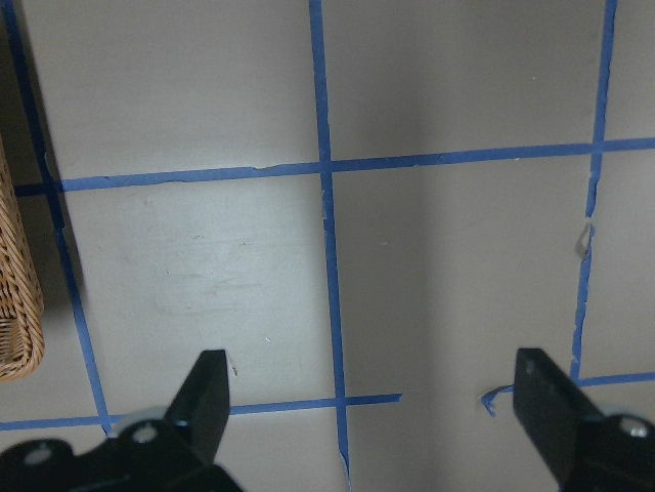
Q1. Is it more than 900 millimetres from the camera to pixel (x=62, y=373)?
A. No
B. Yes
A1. A

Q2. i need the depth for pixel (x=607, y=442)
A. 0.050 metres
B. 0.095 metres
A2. B

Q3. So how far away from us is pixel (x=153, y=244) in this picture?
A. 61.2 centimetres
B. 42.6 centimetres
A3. B

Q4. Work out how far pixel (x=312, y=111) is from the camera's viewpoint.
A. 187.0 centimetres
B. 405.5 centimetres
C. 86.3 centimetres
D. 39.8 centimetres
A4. D

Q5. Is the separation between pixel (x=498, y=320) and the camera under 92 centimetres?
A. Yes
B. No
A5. A

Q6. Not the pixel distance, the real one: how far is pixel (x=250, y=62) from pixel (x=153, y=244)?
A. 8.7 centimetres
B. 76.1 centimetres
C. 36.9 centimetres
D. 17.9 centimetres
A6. D

